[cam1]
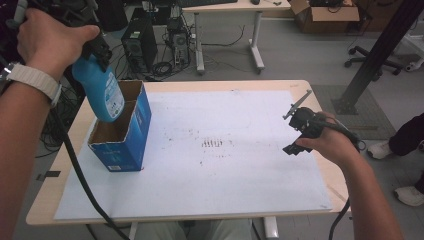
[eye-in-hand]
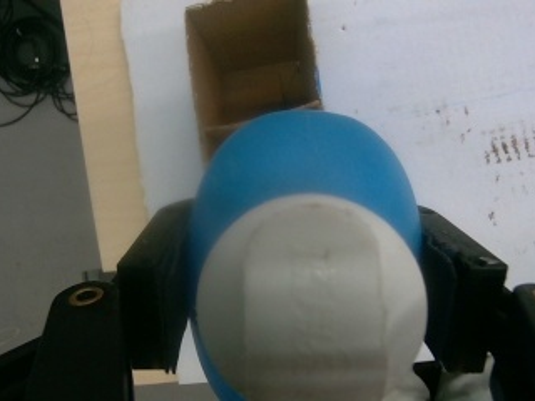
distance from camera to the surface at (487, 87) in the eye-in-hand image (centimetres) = 42.5
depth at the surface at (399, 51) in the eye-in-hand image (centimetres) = 43.3
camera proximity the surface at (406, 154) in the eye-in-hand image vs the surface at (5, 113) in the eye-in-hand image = surface at (406, 154) in the eye-in-hand image
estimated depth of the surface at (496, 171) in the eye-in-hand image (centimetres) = 42.6
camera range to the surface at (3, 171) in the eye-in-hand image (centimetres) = 120.7
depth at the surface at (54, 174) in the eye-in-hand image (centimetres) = 118.6
